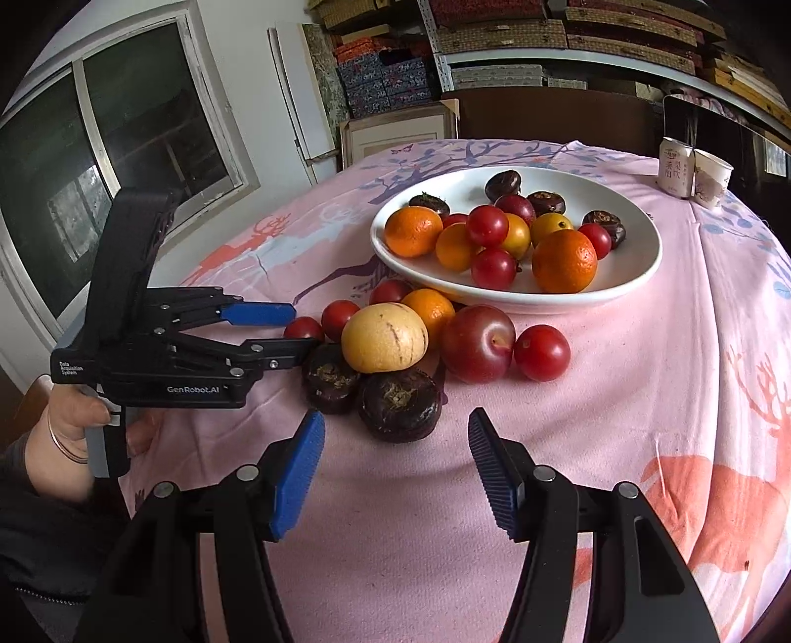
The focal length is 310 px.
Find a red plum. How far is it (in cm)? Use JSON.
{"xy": [477, 343], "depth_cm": 14.1}
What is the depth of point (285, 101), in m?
1.07
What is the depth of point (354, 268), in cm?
28.1
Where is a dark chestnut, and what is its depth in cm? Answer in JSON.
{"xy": [399, 406], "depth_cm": 14.0}
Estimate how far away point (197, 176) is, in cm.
108.2
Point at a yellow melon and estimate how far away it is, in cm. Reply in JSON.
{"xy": [384, 338], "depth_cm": 13.4}
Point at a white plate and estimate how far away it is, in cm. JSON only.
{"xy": [638, 277], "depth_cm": 13.9}
